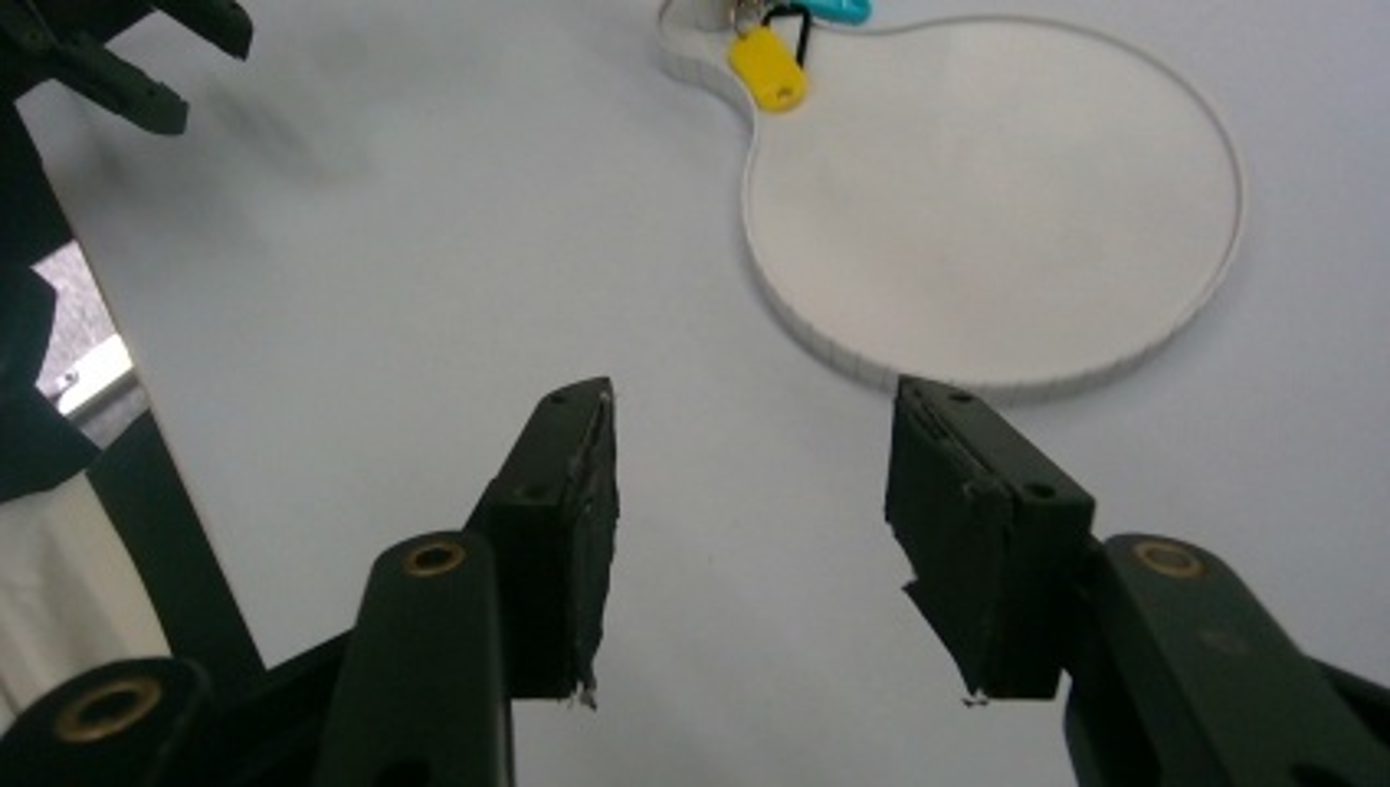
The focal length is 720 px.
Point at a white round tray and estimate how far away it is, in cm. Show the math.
Pixel: (981, 198)
Opposite edges: (743, 193), (1241, 220)
Size in the image = sqrt((1241 - 743)^2 + (220 - 193)^2) = 499 px
Real size: about 16.8 cm
Depth = focal length * real size / size in the image = 720 * 16.8 / 499 = 24.2 cm
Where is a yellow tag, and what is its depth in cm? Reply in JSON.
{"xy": [768, 70], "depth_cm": 29.8}
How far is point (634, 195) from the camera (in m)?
0.303
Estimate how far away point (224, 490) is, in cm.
28.2
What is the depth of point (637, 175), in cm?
30.7
